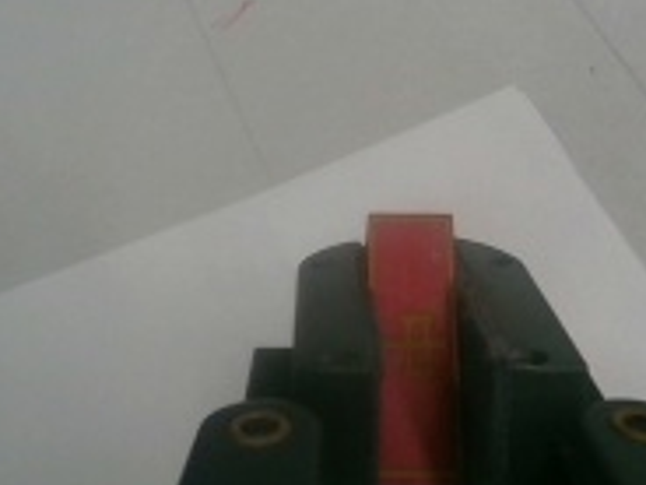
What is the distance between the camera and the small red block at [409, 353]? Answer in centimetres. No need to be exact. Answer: 9 centimetres.
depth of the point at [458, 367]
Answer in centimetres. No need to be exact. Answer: 9 centimetres.
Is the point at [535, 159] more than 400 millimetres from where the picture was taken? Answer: No.
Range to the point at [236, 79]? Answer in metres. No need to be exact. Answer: 0.19 metres.
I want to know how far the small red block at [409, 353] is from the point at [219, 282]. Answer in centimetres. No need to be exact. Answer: 8 centimetres.
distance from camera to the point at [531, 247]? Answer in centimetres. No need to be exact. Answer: 17 centimetres.
